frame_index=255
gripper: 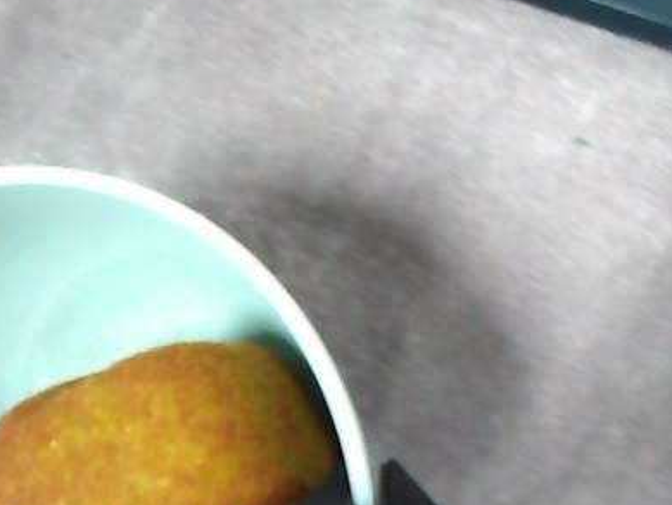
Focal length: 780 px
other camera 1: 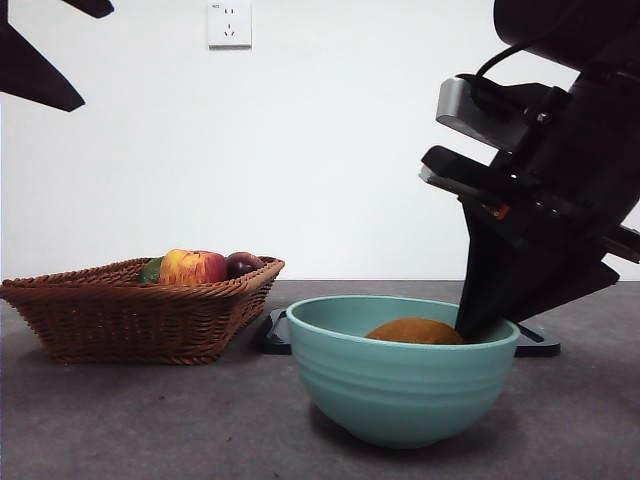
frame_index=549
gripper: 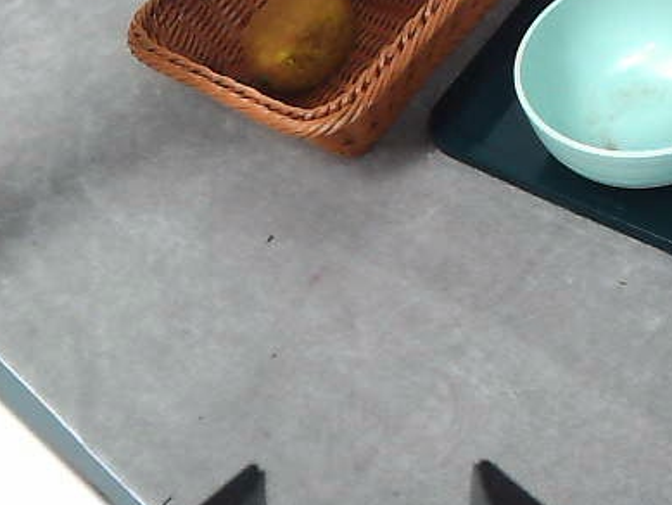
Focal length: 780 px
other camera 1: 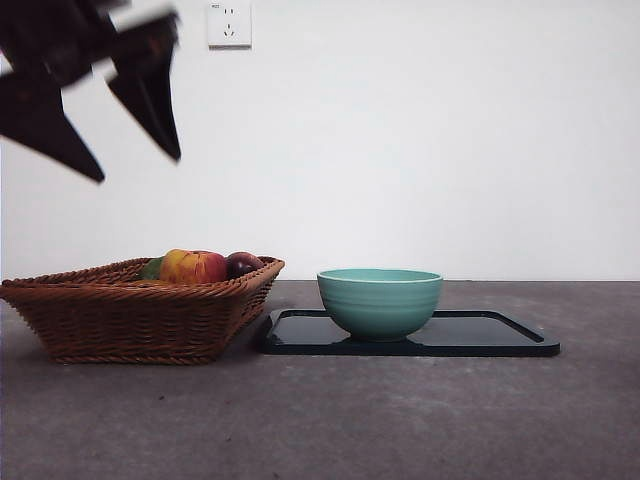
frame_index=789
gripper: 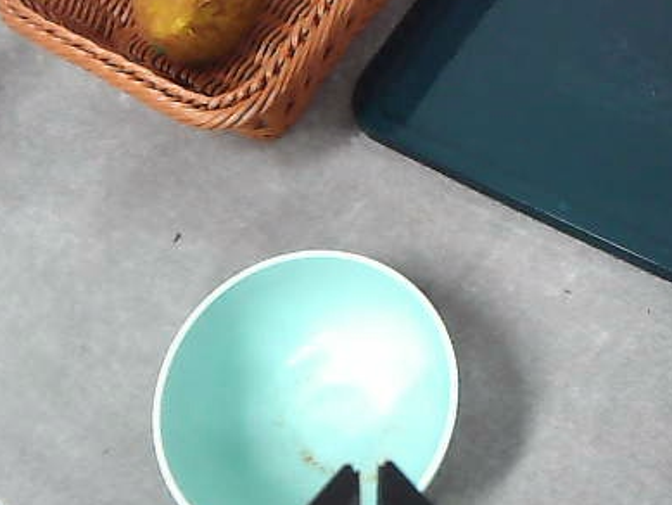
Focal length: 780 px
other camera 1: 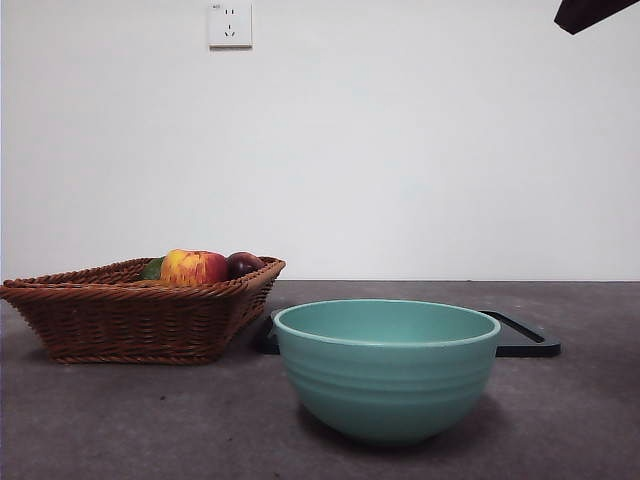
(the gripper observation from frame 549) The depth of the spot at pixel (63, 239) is 51.2 centimetres.
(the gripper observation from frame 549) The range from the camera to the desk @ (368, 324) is 40.3 centimetres.
